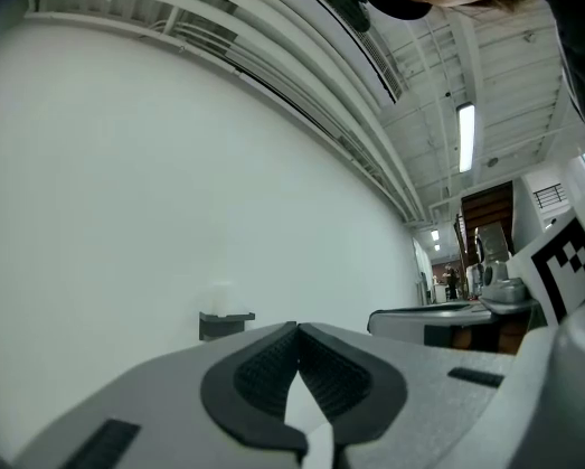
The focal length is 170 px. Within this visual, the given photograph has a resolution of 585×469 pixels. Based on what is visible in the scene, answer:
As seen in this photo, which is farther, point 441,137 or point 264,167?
point 441,137

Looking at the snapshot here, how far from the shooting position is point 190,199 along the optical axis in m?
0.593

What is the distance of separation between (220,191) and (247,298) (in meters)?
0.458

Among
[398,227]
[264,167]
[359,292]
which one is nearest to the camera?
[264,167]

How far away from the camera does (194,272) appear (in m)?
0.534

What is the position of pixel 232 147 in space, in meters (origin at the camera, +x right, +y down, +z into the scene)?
(-0.311, -0.451, 0.797)

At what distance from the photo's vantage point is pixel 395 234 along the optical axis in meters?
2.442

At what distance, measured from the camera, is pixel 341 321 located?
97.5cm

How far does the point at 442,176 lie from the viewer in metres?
2.266

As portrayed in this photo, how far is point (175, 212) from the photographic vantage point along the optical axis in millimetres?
543

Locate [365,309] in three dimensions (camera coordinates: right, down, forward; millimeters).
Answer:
(584, 602, 1212)

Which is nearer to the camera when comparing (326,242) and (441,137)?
(326,242)

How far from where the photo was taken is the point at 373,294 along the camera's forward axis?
1.368 metres

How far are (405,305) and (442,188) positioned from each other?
233.9cm

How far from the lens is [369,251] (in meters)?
1.546

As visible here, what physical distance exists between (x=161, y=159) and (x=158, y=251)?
14.33 inches

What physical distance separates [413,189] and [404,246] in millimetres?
1050

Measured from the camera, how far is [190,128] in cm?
66.1

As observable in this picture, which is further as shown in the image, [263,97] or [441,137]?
[441,137]

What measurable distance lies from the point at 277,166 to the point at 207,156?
0.428m

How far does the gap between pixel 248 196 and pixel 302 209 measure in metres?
0.366

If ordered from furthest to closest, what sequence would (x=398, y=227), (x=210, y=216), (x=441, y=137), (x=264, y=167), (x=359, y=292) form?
(x=398, y=227) > (x=441, y=137) > (x=359, y=292) > (x=264, y=167) > (x=210, y=216)

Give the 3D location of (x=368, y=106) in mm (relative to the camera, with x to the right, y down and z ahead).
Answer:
(667, -1156, 1236)
